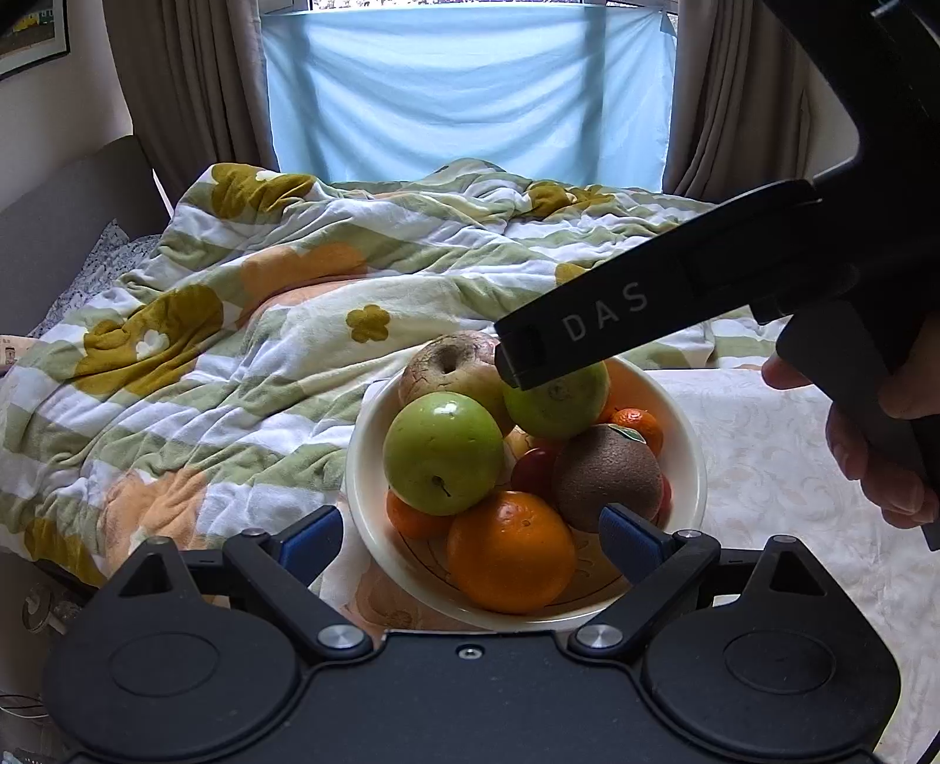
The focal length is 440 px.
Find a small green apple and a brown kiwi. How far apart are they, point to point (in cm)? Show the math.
Small green apple: pixel (442, 452), depth: about 17.3 cm
Brown kiwi: pixel (602, 468), depth: about 18.3 cm
Offset across the image: about 6.9 cm
Depth offset = 18.3 - 17.3 = 1.0 cm
Distance = sqrt(offset across the image^2 + depth offset^2) = sqrt(6.9^2 + 1.0^2) = 7.0 cm
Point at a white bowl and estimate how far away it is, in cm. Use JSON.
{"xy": [416, 566], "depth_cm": 19.2}
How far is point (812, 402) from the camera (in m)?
0.285
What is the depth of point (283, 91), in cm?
102.6
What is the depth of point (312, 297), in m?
0.651
